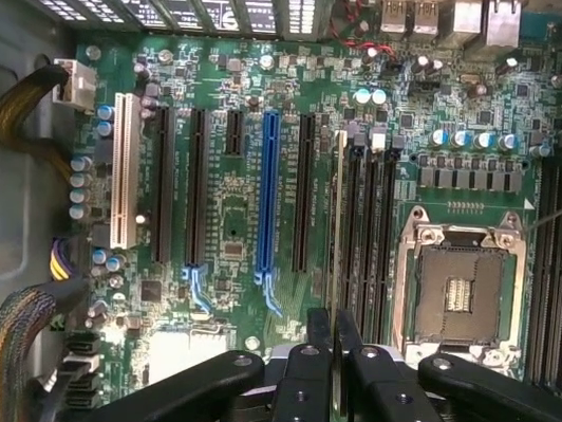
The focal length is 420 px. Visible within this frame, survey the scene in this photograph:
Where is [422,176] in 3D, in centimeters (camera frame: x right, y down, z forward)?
(8.0, -2.0, 23.4)

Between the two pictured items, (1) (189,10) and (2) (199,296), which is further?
(2) (199,296)

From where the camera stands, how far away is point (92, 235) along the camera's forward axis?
0.240m

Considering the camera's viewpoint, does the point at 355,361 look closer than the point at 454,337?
Yes

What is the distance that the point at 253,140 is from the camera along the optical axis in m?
0.239

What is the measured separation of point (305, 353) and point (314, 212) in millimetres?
134

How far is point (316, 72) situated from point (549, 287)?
188 millimetres

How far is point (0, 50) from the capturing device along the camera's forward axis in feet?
0.628

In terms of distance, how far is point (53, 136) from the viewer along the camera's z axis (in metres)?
0.233

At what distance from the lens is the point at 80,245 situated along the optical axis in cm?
23.2

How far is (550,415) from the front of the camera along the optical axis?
8.0 centimetres

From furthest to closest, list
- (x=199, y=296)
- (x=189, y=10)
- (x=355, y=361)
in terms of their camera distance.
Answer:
(x=199, y=296), (x=189, y=10), (x=355, y=361)

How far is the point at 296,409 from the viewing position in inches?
3.24

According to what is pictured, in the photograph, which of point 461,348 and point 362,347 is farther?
point 461,348

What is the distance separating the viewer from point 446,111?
236 mm

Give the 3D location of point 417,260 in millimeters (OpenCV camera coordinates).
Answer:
(80, 29, 241)

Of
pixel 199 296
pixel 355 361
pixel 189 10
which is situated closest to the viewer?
pixel 355 361

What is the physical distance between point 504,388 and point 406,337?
0.522ft

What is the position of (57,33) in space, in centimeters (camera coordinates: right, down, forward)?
(-12.3, -9.8, 22.9)

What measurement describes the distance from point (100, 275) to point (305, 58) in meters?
0.173

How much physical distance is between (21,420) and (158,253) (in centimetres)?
9.5

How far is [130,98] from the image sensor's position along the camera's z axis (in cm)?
22.4

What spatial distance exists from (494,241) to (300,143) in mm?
127
